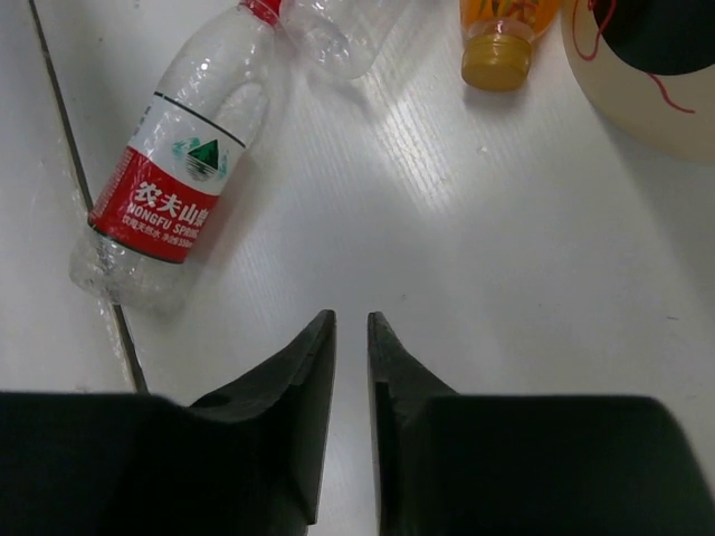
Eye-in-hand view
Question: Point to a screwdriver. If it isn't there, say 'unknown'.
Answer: unknown

Question: The surface at (x=192, y=101) is how far from the camera? Tell me briefly.
Answer: Its depth is about 26.4 cm.

Question: Find a red-labelled bottle and give the pixel. If it isn't there, say 'unknown'.
Answer: (x=169, y=184)

Question: At which pixel can you see the orange bottle, and how far away, in centimeters? If it isn't there, say 'unknown'.
Answer: (x=499, y=34), 24.6 cm

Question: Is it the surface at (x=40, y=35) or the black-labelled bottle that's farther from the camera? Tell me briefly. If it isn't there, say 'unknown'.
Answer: unknown

